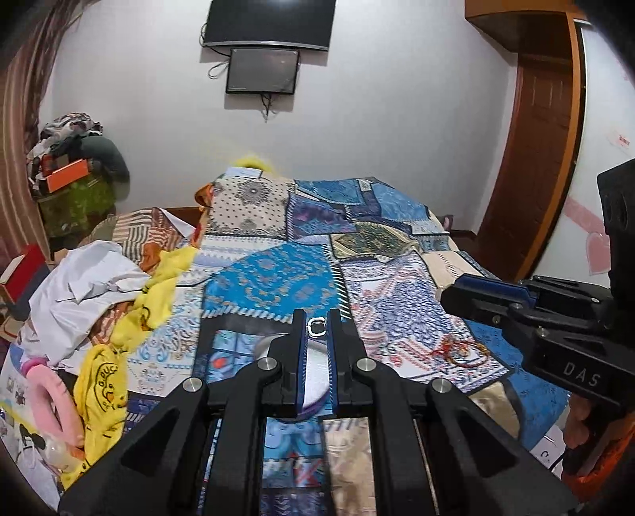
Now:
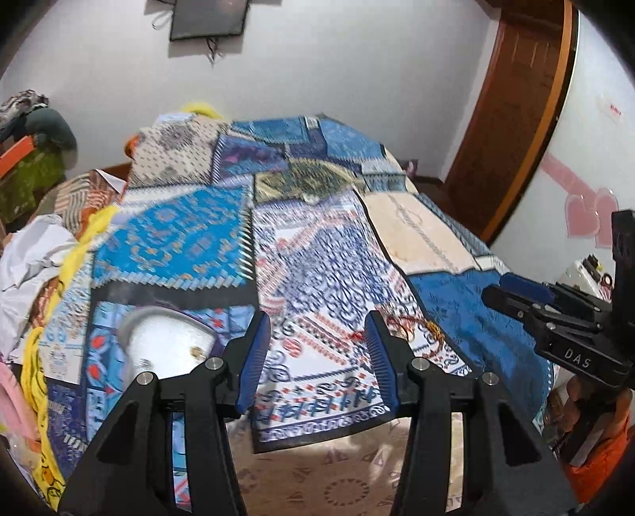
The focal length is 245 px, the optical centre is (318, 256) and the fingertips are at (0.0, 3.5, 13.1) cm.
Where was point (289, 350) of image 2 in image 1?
[394, 362]
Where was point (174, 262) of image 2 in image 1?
[283, 303]
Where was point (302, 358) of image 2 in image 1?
[403, 367]
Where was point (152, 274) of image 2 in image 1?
[269, 311]
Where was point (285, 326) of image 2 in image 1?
[389, 347]
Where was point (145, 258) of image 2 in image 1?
[259, 298]
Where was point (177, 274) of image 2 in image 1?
[289, 312]
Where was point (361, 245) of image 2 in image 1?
[429, 294]
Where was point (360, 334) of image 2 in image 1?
[436, 352]
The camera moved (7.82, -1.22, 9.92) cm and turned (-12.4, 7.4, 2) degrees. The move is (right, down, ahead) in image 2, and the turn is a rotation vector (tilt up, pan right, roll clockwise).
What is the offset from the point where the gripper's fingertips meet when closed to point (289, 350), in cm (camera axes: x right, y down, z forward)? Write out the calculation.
In image 1: (394, 362)
Lens distortion: too large to triangulate
Depth by eye: about 17.8 cm
Right of the camera: about -2.2 cm
Down from the camera: about 7.3 cm
From the fingertips = (right, down, depth) - fingertips = (-2.2, 7.3, 17.8) - (0.0, 3.5, 13.1) = (-2.2, 3.8, 4.7) cm
Between the fingers? no
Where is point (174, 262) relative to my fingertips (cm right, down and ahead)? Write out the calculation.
In image 1: (283, 303)
Lens distortion: too large to triangulate
Depth by eye: about 25.8 cm
Right of the camera: about -17.3 cm
Down from the camera: about 0.8 cm
From the fingertips = (right, down, depth) - fingertips = (-17.3, 0.8, 25.8) - (0.0, 3.5, 13.1) = (-17.3, -2.7, 12.7) cm
Between the fingers? no
